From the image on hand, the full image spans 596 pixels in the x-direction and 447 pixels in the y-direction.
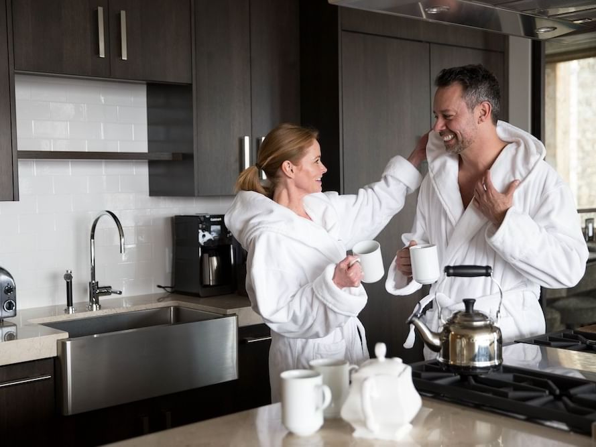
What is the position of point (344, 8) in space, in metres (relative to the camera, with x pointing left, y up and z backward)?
(-0.24, 1.09, -3.71)

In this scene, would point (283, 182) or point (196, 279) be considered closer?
point (283, 182)

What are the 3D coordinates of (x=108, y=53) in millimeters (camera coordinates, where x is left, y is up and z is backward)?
(842, 756, -3238)

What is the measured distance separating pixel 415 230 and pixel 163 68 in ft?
4.79

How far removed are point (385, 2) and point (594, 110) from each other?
9.04 ft

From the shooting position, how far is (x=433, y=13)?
2207 mm

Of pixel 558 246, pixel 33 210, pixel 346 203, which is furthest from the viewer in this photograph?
pixel 33 210

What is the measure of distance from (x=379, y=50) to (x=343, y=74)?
0.30 meters

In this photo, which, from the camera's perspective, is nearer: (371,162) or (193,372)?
(193,372)

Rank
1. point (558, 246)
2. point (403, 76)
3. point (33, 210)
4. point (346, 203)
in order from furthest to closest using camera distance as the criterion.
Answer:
point (403, 76) > point (33, 210) > point (346, 203) > point (558, 246)

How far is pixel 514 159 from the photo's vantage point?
2.48 m

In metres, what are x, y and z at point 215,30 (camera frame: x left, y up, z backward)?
(0.41, 0.95, -3.59)

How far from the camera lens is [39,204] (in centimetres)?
340

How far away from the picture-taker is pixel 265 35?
3775mm

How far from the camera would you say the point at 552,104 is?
450 centimetres

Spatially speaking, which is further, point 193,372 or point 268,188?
point 193,372

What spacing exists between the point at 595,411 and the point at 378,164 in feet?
8.26

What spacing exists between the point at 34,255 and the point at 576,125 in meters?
3.19

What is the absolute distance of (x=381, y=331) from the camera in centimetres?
395

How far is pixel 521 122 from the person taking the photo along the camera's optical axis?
461 centimetres

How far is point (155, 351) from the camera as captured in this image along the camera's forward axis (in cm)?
300

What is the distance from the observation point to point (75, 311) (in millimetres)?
3256

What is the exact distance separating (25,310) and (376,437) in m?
2.33
